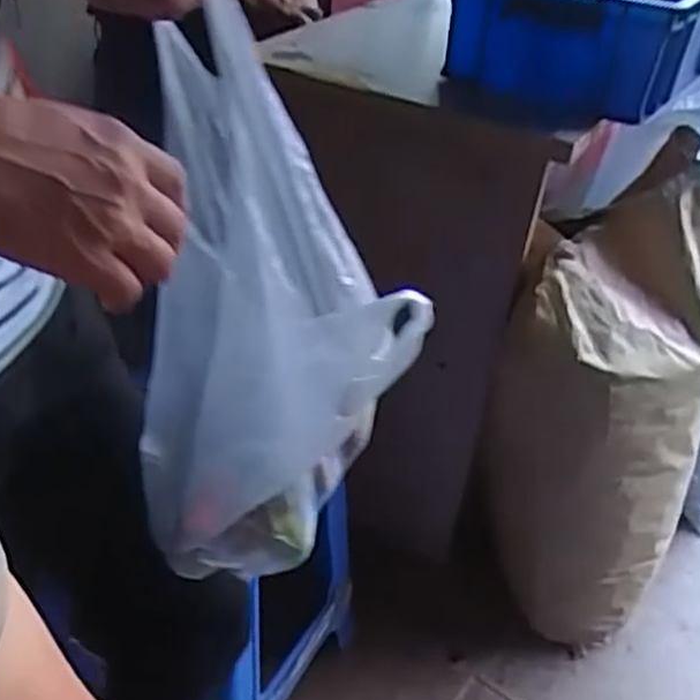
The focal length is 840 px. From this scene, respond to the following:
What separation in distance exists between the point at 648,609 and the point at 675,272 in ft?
1.776

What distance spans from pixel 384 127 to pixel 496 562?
671mm

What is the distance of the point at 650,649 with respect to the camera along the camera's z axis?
4.298ft

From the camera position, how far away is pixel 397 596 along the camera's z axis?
135.1 cm

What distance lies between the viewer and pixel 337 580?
45.90 inches

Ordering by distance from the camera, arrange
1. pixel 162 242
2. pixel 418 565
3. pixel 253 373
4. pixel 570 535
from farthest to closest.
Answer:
pixel 418 565 > pixel 570 535 > pixel 253 373 > pixel 162 242

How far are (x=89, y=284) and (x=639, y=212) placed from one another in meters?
0.950

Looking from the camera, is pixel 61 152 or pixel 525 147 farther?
pixel 525 147

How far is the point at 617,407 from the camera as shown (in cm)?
110.9

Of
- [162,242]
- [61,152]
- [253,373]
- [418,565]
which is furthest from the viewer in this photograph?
[418,565]

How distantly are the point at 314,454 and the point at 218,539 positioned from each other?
0.093 meters

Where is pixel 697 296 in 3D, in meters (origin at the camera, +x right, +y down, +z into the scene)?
(0.464, -0.068, 1.185)

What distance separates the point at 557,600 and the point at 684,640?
0.237m

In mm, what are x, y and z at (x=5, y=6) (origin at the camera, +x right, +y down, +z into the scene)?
(-207, -205, 497)

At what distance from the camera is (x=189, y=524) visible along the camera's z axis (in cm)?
57.1

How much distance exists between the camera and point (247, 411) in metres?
0.555

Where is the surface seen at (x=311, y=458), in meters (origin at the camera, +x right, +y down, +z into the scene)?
(-0.026, 0.073, 0.554)

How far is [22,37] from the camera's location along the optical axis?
0.512 meters

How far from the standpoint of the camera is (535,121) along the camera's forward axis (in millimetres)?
949

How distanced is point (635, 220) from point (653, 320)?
0.134m

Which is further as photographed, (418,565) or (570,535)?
(418,565)

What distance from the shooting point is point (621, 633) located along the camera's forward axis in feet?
4.301

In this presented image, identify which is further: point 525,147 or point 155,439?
point 525,147
